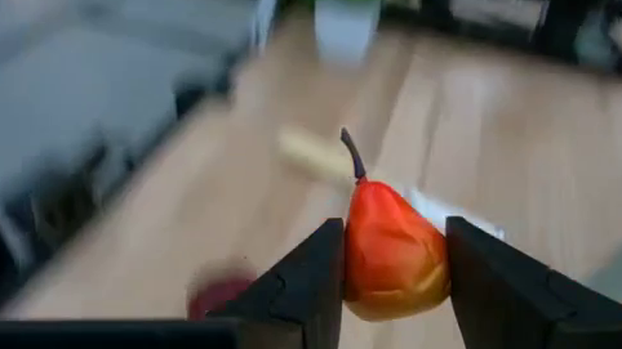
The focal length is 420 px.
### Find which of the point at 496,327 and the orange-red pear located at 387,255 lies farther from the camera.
the orange-red pear located at 387,255

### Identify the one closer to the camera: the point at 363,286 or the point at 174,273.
the point at 363,286

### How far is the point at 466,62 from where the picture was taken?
20.0 inches

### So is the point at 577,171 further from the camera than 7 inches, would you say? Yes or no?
yes

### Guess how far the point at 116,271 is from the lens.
11.9 inches

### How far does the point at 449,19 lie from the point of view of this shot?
21.0 inches

